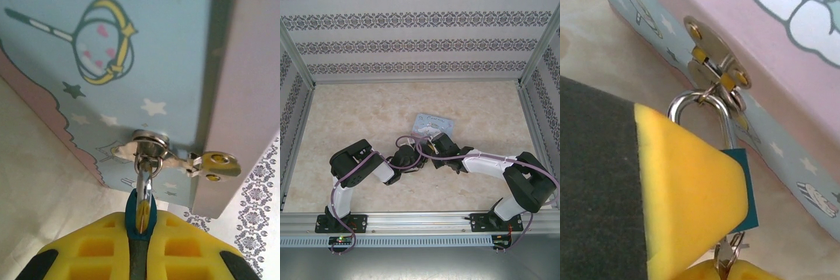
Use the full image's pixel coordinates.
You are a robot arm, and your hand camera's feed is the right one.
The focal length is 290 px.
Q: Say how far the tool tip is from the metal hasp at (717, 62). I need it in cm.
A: roughly 6.5 centimeters
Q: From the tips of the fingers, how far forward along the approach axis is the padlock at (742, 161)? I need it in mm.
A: roughly 11 millimeters
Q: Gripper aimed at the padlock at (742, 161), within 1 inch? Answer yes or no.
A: no
